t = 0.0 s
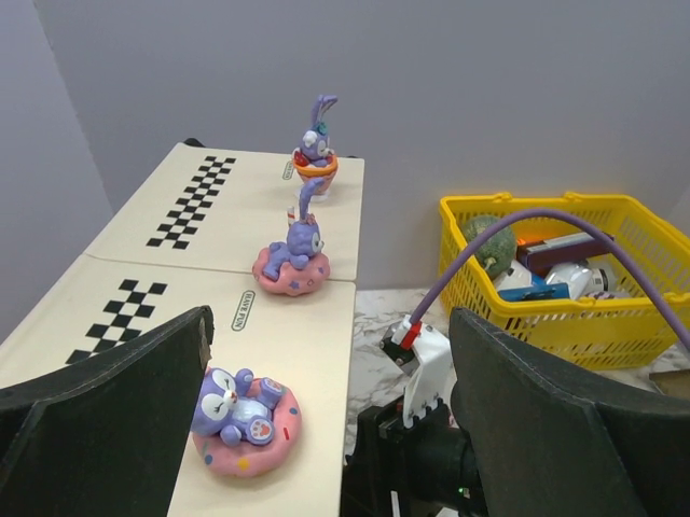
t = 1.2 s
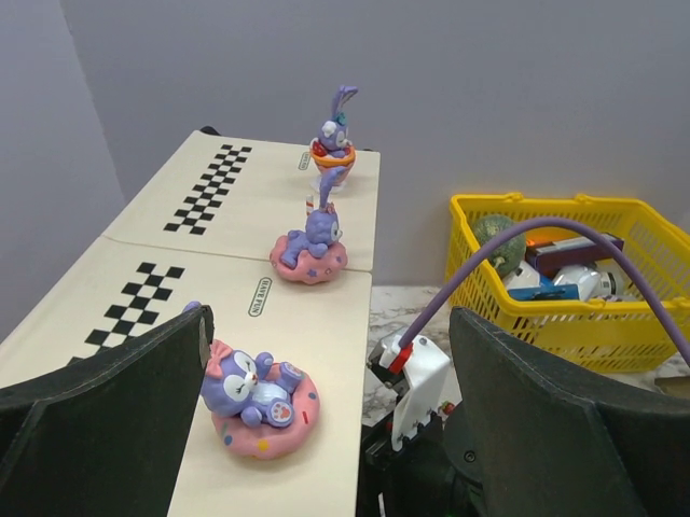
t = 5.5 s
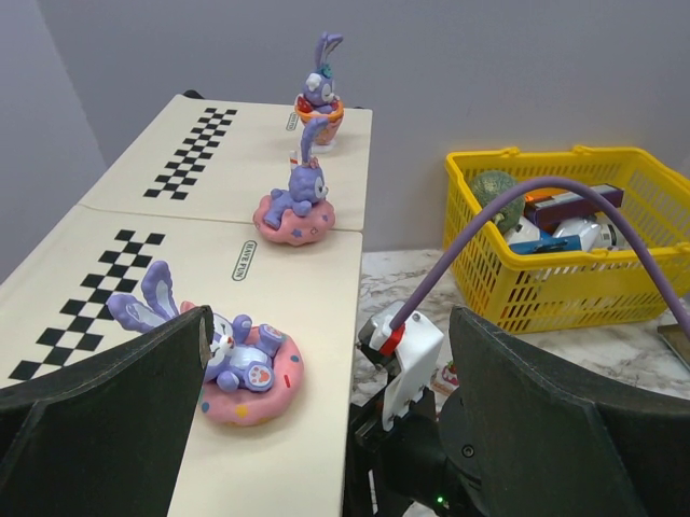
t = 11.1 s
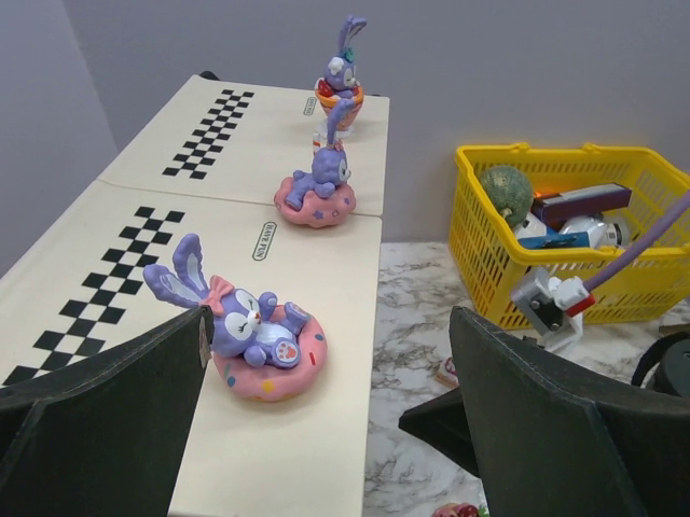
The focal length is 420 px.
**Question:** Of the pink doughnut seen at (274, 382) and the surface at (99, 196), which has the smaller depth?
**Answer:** That would be the pink doughnut seen at (274, 382).

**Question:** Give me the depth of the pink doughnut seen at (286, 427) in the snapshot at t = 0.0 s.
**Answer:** The depth is 24.5 centimetres.

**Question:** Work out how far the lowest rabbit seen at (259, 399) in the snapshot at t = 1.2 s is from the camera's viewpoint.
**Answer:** That's 23.9 centimetres.

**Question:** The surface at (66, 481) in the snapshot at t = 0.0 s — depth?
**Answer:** It's roughly 7.4 centimetres from the lens.

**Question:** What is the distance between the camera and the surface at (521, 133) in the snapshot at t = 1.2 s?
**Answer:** It's roughly 79.2 centimetres from the lens.

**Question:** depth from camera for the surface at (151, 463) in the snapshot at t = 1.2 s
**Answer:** 10.4 centimetres or so.

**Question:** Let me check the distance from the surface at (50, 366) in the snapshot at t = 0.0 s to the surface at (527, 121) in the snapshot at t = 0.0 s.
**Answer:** The distance is about 80.8 centimetres.

